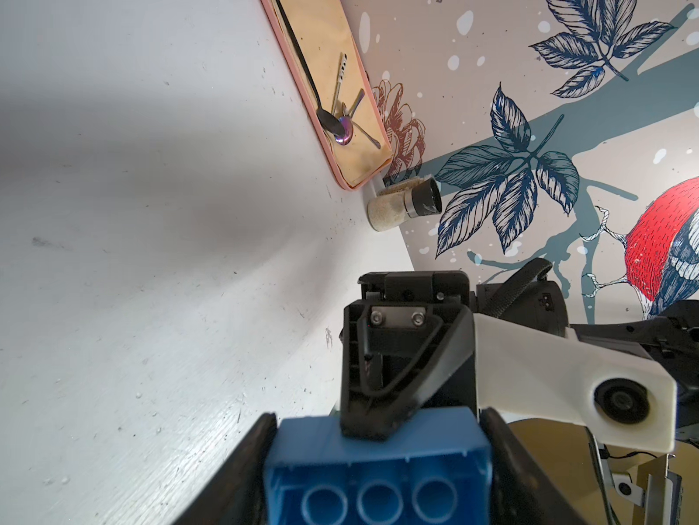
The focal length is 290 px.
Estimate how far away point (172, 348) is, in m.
0.231
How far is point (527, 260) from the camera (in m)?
0.679
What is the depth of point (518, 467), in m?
0.069
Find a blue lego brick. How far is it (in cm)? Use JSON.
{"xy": [418, 478], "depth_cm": 7.1}
